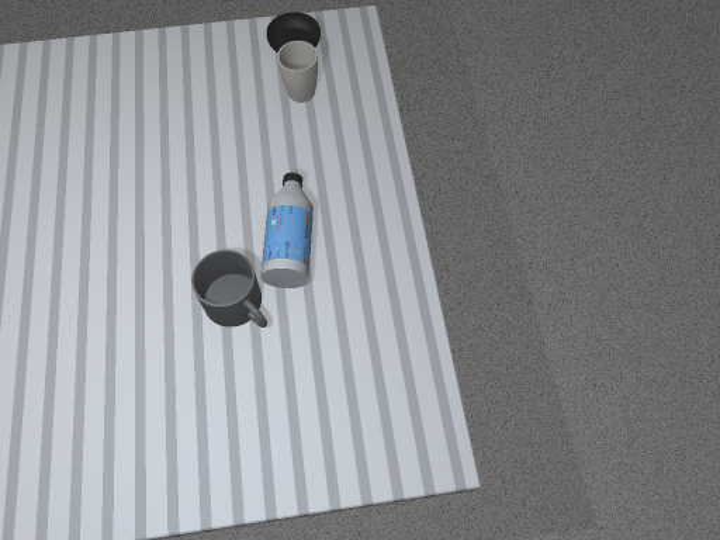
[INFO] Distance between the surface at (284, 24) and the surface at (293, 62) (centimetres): 12.7
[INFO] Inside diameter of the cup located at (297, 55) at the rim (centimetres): 5.9
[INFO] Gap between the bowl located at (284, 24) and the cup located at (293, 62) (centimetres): 3.5
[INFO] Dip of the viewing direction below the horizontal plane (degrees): 64
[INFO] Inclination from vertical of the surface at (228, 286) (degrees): 90
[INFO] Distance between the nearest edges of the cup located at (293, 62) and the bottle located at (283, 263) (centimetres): 16.6
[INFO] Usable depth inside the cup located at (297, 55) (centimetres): 8.1
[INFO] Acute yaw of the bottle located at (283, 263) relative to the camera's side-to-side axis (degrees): 89
